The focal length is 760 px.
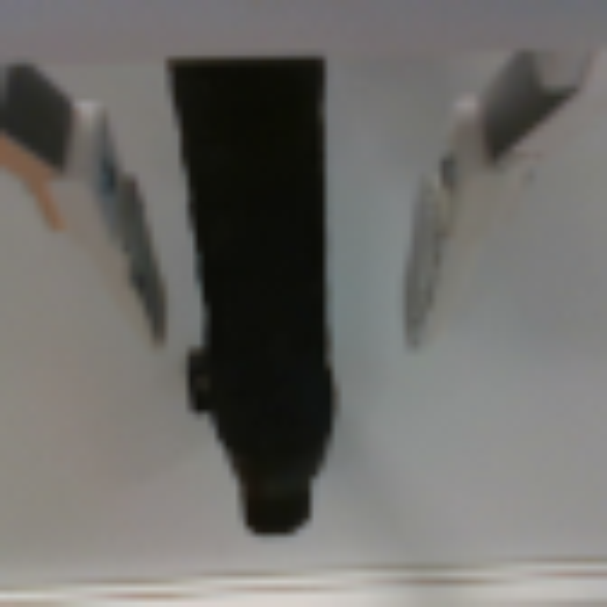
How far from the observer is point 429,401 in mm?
310

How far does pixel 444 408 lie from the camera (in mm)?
312

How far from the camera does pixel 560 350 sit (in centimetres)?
29.7
